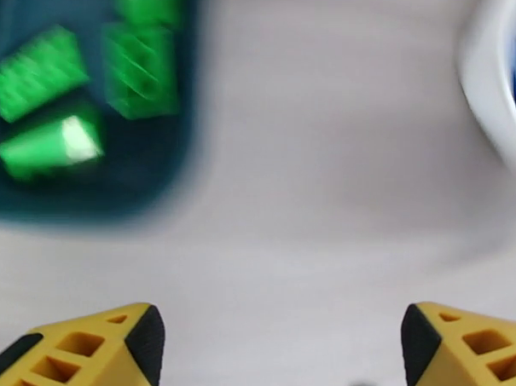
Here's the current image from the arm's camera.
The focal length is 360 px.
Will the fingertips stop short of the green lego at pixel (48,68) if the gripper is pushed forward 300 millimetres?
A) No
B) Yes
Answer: A
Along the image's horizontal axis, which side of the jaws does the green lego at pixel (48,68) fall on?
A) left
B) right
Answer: A
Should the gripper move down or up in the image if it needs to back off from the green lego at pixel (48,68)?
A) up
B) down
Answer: B
